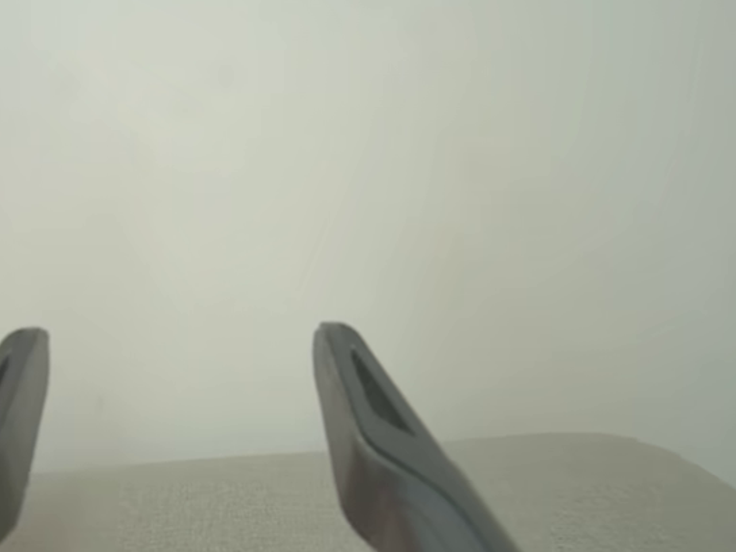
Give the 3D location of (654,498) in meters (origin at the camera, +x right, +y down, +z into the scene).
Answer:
(0.188, 0.150, 0.487)

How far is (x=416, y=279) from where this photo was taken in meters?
0.68

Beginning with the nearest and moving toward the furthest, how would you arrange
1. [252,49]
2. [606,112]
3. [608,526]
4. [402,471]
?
1. [402,471]
2. [608,526]
3. [252,49]
4. [606,112]

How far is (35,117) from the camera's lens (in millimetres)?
573

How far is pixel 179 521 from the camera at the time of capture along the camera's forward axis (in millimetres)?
411

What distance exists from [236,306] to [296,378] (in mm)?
96

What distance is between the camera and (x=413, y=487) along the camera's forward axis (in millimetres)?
82

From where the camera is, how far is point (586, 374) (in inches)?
28.63

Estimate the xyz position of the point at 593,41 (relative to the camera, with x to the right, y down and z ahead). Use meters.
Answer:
(0.193, -0.208, 0.667)

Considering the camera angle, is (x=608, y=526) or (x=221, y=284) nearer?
(x=608, y=526)

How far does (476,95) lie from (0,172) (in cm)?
44.6

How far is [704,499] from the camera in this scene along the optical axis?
0.49 meters

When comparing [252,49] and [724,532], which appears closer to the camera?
[724,532]

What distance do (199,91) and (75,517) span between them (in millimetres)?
387

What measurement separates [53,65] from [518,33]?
41.9 centimetres

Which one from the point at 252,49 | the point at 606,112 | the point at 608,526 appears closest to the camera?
the point at 608,526

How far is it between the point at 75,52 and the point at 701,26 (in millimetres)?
562

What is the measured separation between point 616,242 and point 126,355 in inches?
19.15

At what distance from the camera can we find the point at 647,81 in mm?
685

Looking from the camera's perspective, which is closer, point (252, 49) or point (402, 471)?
point (402, 471)

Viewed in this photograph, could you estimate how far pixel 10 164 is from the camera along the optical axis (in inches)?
22.61

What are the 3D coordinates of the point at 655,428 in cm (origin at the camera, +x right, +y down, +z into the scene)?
(28.7, 15.7, 75.2)

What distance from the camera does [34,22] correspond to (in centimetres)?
56.0
